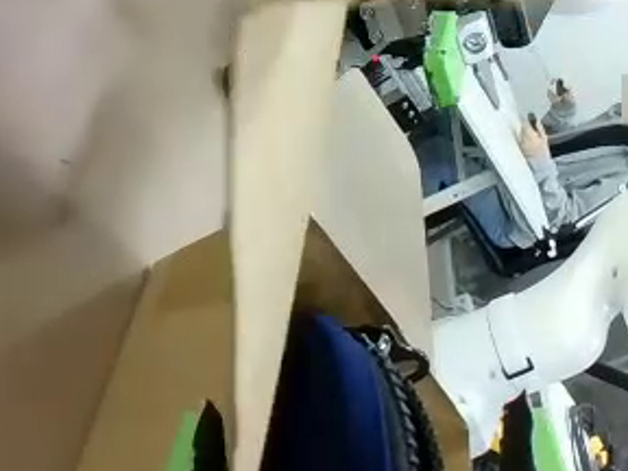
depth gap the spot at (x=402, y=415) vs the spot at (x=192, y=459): 17.5 cm.
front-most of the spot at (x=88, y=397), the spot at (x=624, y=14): The spot at (x=88, y=397).
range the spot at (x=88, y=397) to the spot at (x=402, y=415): 12.6 cm.
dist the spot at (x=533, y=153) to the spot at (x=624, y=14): 146.5 cm.
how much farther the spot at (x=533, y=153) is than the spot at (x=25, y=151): 186.6 cm.
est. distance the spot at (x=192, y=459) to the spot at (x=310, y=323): 20.1 cm.
